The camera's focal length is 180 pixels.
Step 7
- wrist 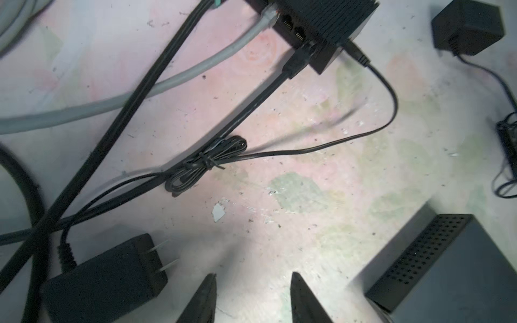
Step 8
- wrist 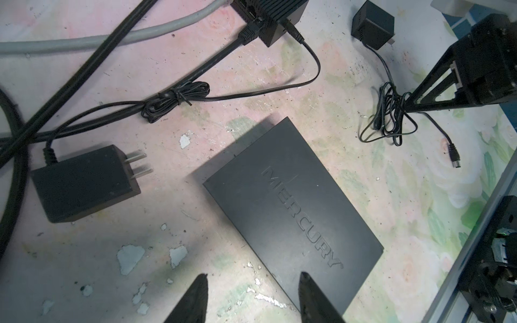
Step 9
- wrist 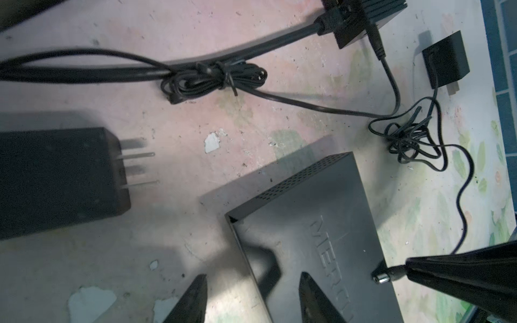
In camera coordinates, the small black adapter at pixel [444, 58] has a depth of 21.7 cm.
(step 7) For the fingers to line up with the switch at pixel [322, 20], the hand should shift 5.9 cm to the right.
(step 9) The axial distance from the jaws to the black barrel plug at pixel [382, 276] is 3.2 cm.
